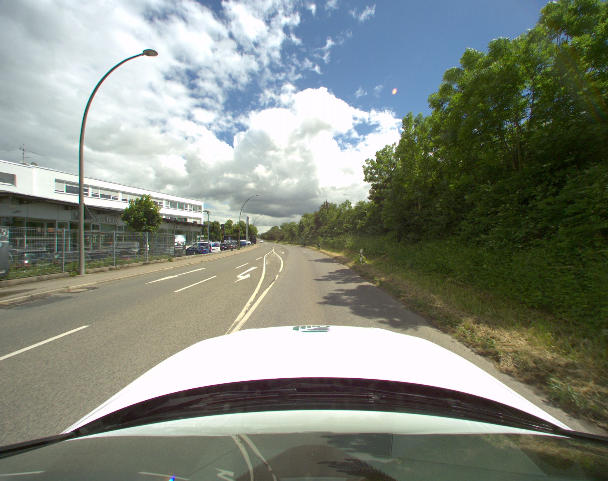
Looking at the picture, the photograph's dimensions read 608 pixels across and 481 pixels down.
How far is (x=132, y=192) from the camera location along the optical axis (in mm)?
39781

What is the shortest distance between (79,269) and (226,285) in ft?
27.3

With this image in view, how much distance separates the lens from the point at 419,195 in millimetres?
9710

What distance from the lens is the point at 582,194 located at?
4.27 m

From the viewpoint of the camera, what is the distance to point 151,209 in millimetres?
17612

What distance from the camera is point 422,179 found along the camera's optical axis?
1073cm

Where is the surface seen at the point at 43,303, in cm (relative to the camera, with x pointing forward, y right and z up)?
(610, -709, -169)

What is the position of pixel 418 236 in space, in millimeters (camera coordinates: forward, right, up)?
(10775, 5231, 133)

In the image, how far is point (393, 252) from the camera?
37.1ft

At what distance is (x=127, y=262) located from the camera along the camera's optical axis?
529 inches

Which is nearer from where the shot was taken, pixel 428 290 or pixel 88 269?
pixel 428 290

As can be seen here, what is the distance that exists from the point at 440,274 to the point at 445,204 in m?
2.90

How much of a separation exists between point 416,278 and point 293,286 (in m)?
3.98

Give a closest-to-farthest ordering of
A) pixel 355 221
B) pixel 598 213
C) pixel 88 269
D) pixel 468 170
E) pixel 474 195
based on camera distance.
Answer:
pixel 598 213, pixel 474 195, pixel 468 170, pixel 88 269, pixel 355 221

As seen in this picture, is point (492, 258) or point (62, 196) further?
point (62, 196)

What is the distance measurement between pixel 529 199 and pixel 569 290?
2.78 meters

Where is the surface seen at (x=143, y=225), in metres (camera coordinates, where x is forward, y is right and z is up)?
(18.04, -13.06, 1.10)

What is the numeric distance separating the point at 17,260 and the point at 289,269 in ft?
34.0

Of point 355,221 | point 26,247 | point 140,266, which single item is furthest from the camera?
point 355,221

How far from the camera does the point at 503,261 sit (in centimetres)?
530

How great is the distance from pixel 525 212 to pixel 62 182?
47490mm

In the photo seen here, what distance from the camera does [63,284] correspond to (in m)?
8.60

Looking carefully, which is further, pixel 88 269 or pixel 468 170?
pixel 88 269
